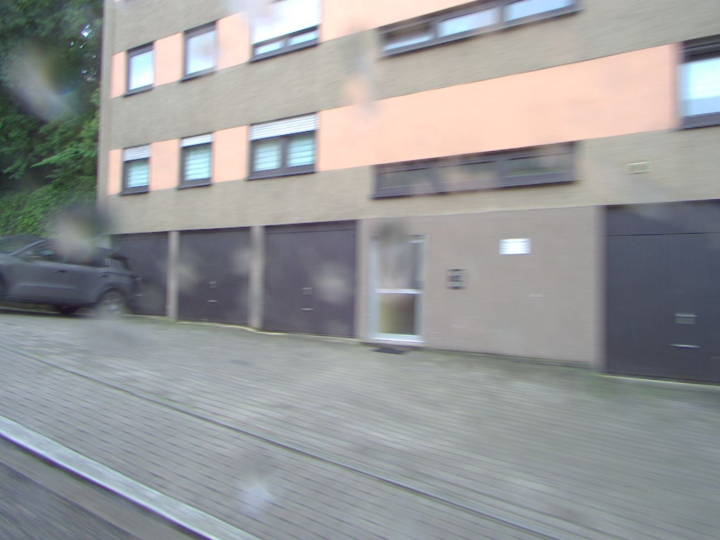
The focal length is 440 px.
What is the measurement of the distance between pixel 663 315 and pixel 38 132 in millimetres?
21489

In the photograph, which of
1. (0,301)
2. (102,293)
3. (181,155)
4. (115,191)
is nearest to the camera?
(0,301)

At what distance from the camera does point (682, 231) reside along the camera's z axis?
671 cm

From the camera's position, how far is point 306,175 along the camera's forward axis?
9633mm

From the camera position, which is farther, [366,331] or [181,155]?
[181,155]

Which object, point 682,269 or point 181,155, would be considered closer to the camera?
point 682,269

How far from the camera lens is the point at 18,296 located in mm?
8519

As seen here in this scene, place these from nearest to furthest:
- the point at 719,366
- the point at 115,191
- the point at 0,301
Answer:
the point at 719,366, the point at 0,301, the point at 115,191

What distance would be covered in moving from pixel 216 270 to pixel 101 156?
17.7 ft

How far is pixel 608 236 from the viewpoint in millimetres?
7155

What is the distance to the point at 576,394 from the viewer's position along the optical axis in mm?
6017

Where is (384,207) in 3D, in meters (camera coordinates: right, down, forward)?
(0.47, -1.18, 8.79)

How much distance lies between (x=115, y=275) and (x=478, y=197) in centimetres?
842

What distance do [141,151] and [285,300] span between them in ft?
20.0

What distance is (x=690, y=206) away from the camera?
6.71 meters

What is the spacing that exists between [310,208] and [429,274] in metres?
2.99

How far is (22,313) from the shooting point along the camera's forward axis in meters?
9.89

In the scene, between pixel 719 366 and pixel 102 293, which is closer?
pixel 719 366

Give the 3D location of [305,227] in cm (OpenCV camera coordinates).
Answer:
(-120, -87, 963)

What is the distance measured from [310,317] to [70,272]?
206 inches

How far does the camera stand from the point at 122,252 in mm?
12259

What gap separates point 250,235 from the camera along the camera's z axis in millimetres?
10345

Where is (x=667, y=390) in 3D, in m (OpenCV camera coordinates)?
(4.38, 1.66, 6.36)
